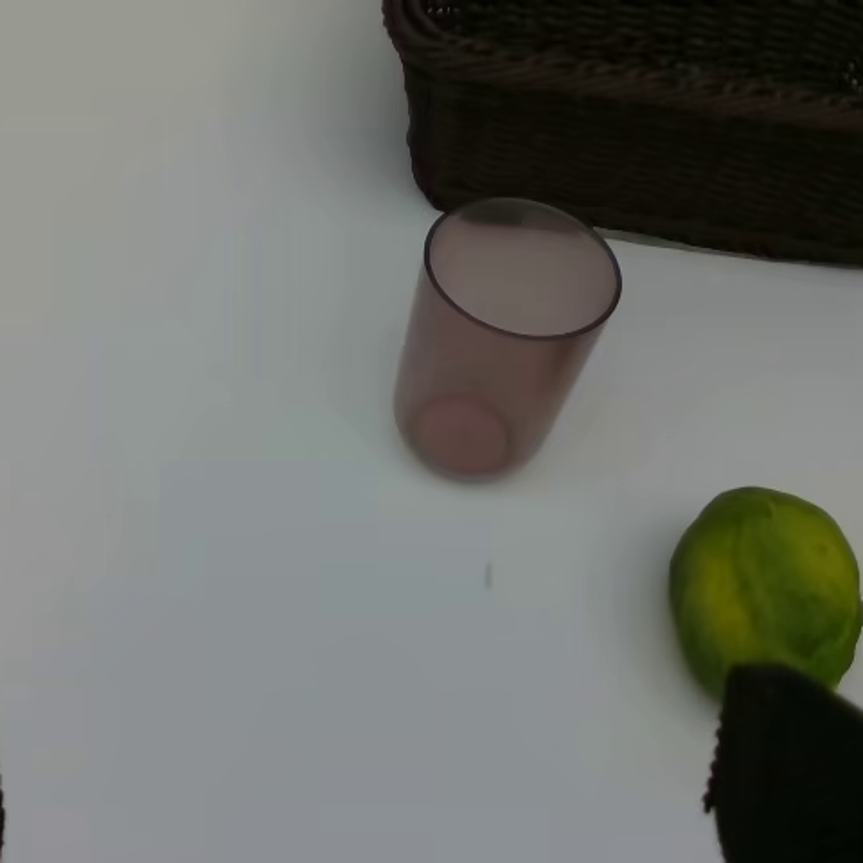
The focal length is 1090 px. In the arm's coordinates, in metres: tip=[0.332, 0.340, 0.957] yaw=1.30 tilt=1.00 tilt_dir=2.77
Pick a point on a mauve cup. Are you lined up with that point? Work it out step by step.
Mauve cup: at (500, 340)
Spot straight below the gripper: below the picture
Error right in the picture ≈ 0.075 m
Error up in the picture ≈ 0.181 m
Picture right, in the arm's axes = (cos(yaw), sin(yaw)) = (cos(1.30), sin(1.30)) = (0.267, 0.964)
Picture up, in the arm's axes = (-sin(yaw), cos(yaw)) = (-0.964, 0.267)
Move = error right × picture right + error up × picture up = 0.075 × (0.267, 0.964) + 0.181 × (-0.964, 0.267) = (-0.154, 0.121) m
Goal = tip + move = (0.332, 0.340) + (-0.154, 0.121) = (0.178, 0.461) m
Length of the move = √((-0.154)² + 0.121²) = 0.196 m
Lined up (within 0.02 m)? 0.196 ≥ 0.02, so no
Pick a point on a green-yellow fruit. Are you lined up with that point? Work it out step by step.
Green-yellow fruit: at (766, 587)
Spot straight below the gripper: below the picture
Error right in the picture ≈ 0.169 m
Error up in the picture ≈ 0.115 m
Picture right, in the arm's axes = (cos(yaw), sin(yaw)) = (cos(1.30), sin(1.30)) = (0.267, 0.964)
Picture up, in the arm's axes = (-sin(yaw), cos(yaw)) = (-0.964, 0.267)
Move = error right × picture right + error up × picture up = 0.169 × (0.267, 0.964) + 0.115 × (-0.964, 0.267) = (-0.066, 0.194) m
Goal = tip + move = (0.332, 0.340) + (-0.066, 0.194) = (0.266, 0.534) m
Length of the move = √((-0.066)² + 0.194²) = 0.205 m
Lined up (within 0.02 m)? 0.205 ≥ 0.02, so no
